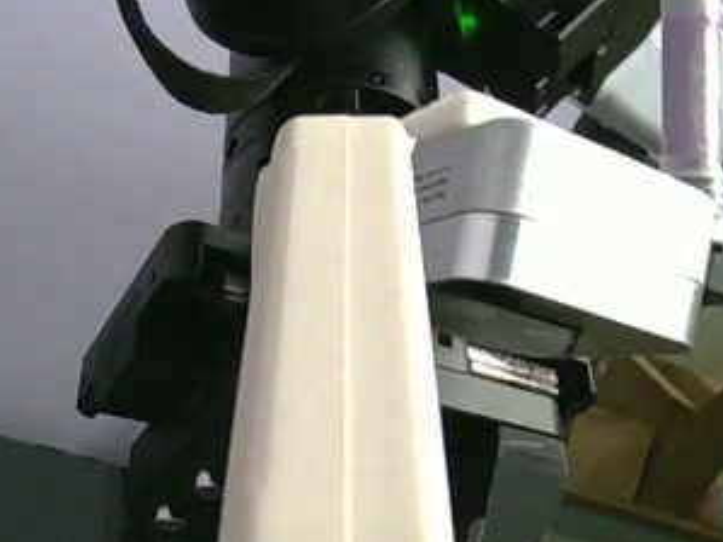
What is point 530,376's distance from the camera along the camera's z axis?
198mm

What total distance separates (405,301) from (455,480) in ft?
0.369

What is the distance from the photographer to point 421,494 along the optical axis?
0.216 feet

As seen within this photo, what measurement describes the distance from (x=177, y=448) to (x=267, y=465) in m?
0.121

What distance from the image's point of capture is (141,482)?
19.0 cm

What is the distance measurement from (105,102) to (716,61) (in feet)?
1.849

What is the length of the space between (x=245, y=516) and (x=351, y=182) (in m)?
0.039

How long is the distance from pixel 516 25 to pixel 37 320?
554 mm

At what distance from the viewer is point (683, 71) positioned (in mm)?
159

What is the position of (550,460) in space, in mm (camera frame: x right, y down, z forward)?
(37, 38, 187)

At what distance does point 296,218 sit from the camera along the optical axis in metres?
0.089

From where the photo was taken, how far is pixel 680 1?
0.164 m

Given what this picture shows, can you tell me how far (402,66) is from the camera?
23.6 cm

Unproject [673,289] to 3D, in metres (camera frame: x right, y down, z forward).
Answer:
(0.043, 0.003, 0.133)

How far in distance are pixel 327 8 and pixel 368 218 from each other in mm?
131

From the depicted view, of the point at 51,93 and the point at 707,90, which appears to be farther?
the point at 51,93

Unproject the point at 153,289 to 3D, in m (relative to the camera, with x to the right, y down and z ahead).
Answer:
(-0.037, 0.003, 0.171)

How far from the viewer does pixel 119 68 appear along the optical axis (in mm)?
662

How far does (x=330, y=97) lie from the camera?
0.224 metres
